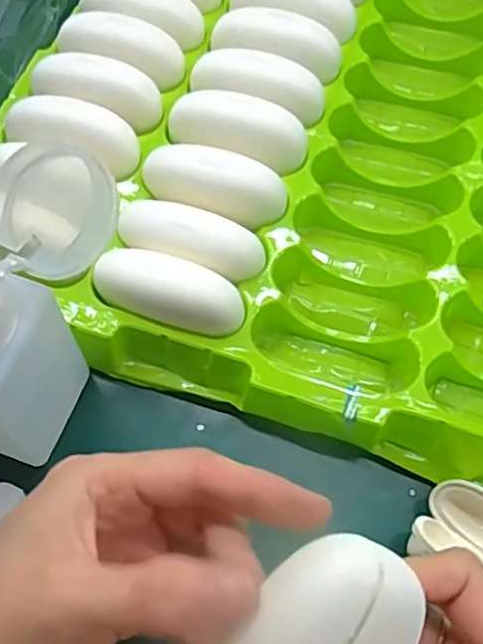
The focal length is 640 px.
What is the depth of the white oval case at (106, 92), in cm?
31.5
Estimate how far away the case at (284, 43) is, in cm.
33.3
